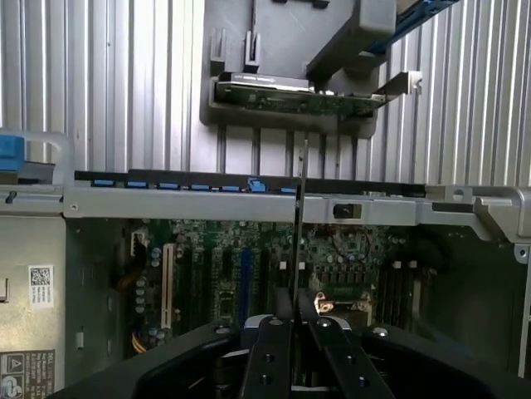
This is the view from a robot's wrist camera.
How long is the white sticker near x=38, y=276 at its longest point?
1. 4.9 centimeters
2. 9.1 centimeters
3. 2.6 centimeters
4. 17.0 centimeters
3

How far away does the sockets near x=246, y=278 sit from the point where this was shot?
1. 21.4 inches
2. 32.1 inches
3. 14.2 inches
3

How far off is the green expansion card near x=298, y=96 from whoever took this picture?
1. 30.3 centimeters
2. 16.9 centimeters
1

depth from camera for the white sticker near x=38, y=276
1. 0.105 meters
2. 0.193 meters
2

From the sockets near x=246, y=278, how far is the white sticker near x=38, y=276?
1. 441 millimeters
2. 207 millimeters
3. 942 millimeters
2

